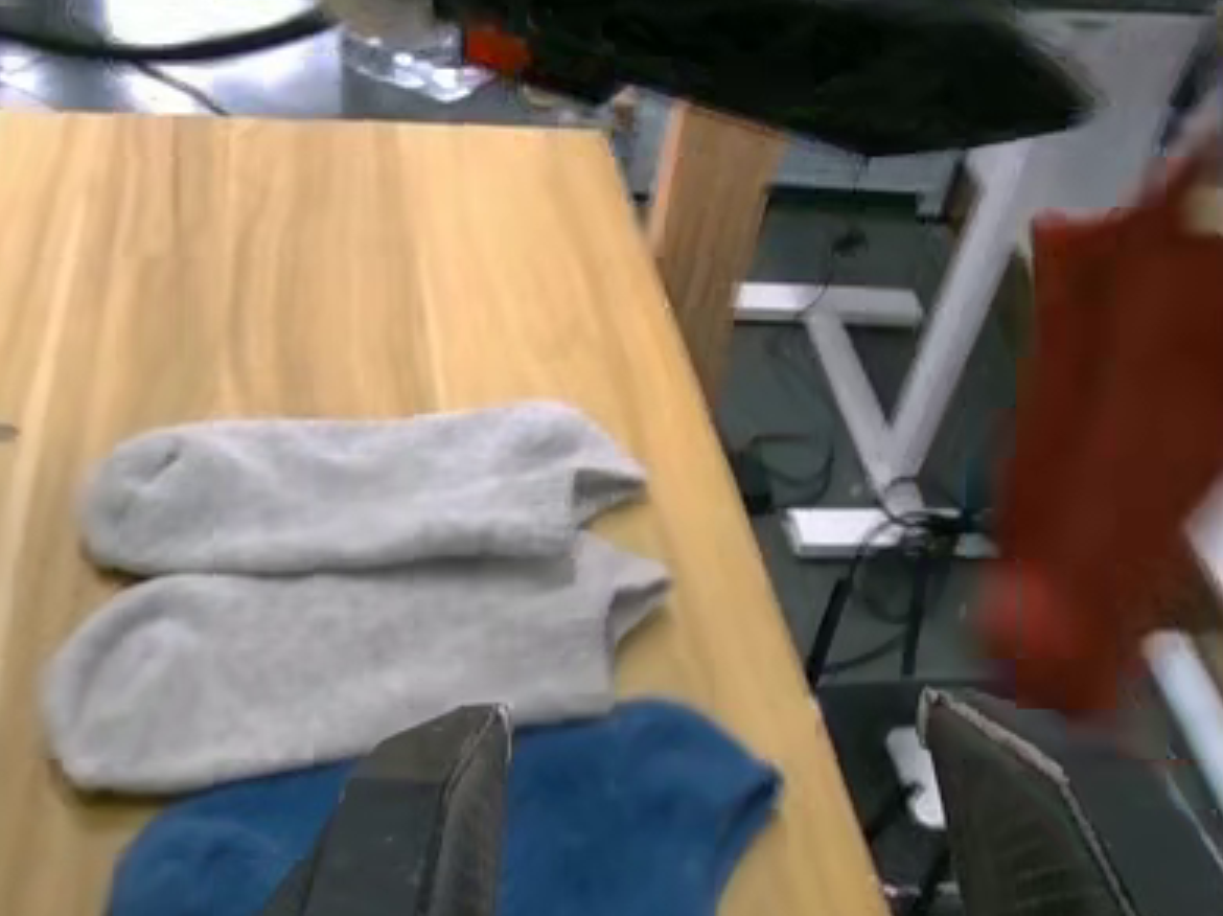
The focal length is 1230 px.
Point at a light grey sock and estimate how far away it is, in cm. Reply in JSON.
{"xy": [214, 497], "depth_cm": 40.2}
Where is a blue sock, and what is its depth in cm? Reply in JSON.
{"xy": [638, 804], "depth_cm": 35.5}
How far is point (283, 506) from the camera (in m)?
0.41
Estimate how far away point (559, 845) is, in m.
0.34
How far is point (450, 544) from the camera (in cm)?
40.4
